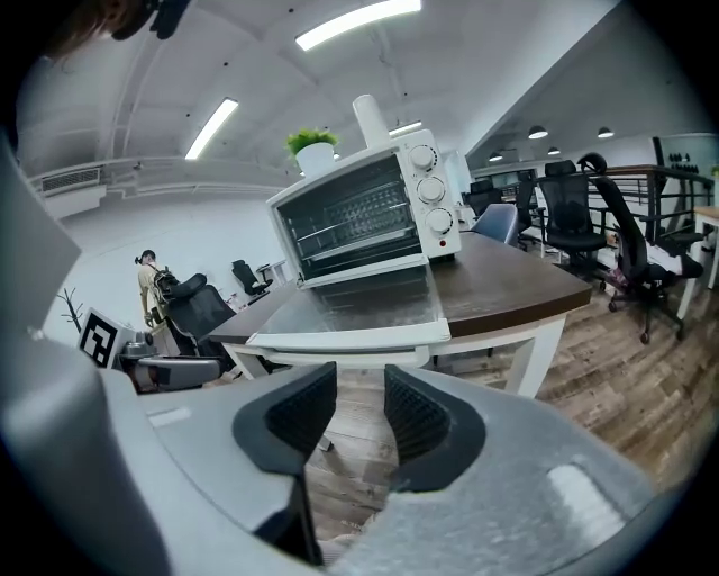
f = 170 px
Distance (the door near (361,311), the spot at pixel (482,368)): 971 millimeters.
Distance (the spot at pixel (296,258), the spot at pixel (460,255)): 409 millimeters.
Distance (the spot at pixel (279,358), the spot at pixel (249,205)): 4934 millimeters.
Distance (the spot at pixel (465,293), the spot at pixel (240,177)): 4845 millimeters.
viewer distance to the door near (361,311): 249 millimeters.
depth at the spot at pixel (240,177): 3114 millimeters.
lens-to-spot at pixel (249,205) distance: 3743 millimeters.
viewer distance to the spot at pixel (482,368): 773 millimeters.
